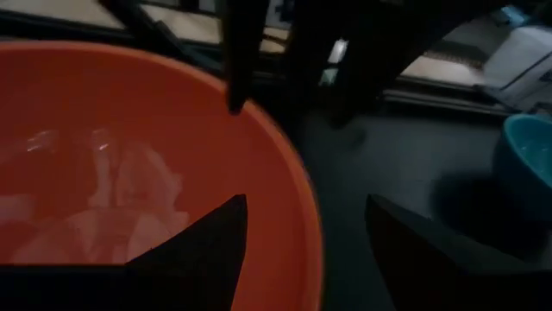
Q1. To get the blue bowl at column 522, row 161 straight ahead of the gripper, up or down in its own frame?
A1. Down

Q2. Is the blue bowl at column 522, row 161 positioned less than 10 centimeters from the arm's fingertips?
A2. No

